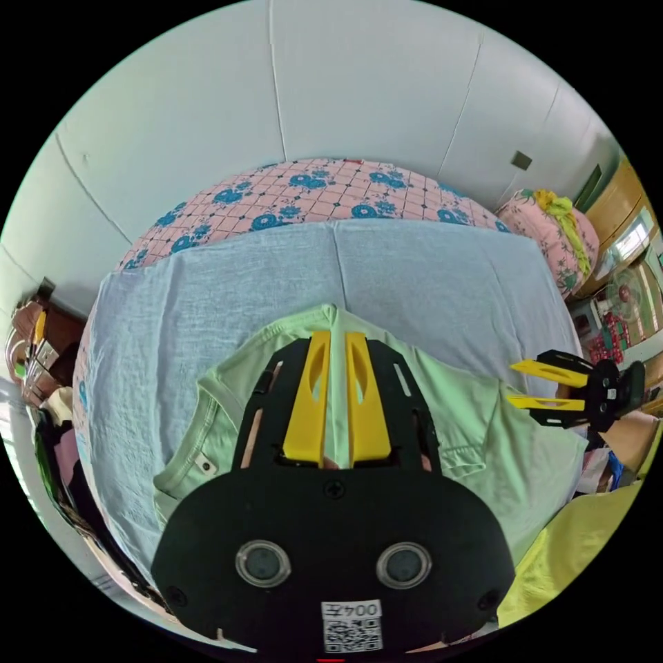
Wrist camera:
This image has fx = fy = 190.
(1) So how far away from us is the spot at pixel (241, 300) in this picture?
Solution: 12.7 in
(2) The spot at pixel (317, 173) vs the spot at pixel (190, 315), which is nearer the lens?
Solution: the spot at pixel (190, 315)
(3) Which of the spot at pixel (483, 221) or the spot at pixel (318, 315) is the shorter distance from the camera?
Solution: the spot at pixel (318, 315)
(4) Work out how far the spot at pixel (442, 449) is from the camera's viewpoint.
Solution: 9.7 in
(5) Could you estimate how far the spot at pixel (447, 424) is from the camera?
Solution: 10.1 in
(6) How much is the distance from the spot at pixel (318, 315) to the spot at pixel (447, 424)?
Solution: 10.3 in
